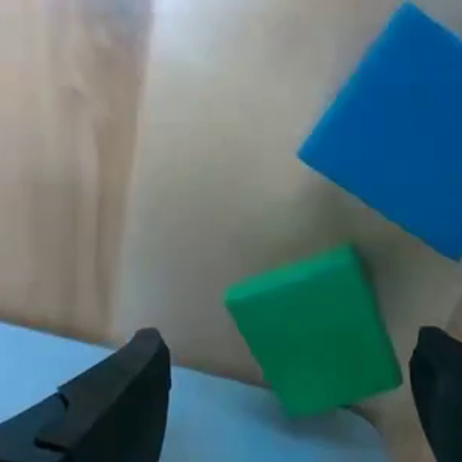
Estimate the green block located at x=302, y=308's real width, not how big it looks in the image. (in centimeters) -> ~3.0 cm
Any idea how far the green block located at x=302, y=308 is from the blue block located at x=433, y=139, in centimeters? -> ~4.4 cm
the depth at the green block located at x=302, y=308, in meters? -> ~0.110 m
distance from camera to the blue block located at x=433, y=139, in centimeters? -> ~8.8 cm
